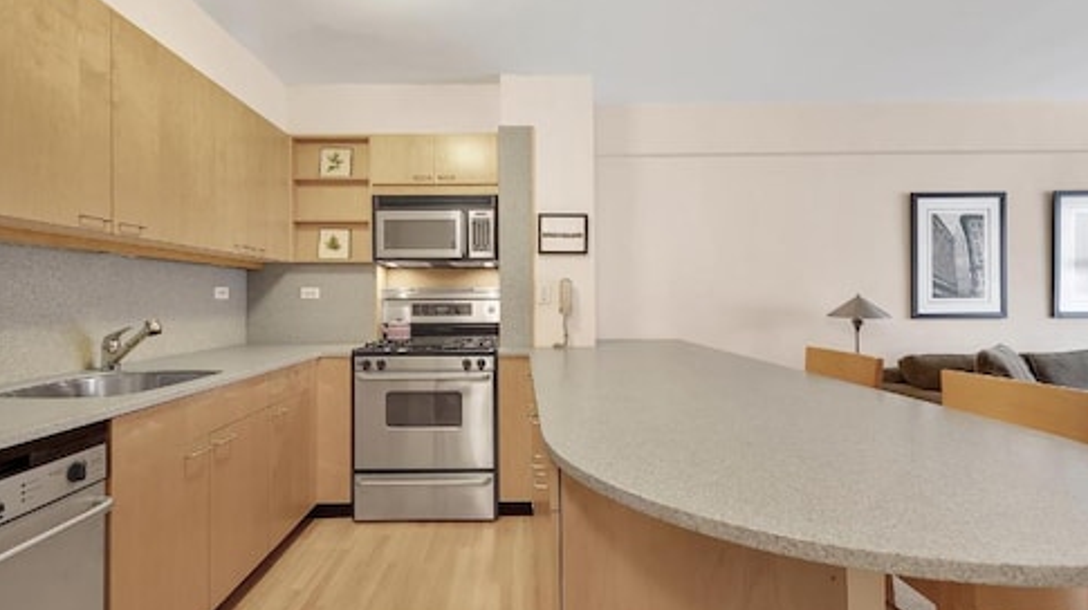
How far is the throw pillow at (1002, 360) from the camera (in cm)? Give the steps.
Edge pixels: (975, 362), (1034, 374)
Actual span ≈ 37.0 cm
Span in the image = √((1034 - 975)² + (374 - 362)²) = 60 px
Focal length ≈ 520 px
Distance from the camera = focal length · actual span / span in the image = 520 · 37.0 / 60 = 320.7 cm
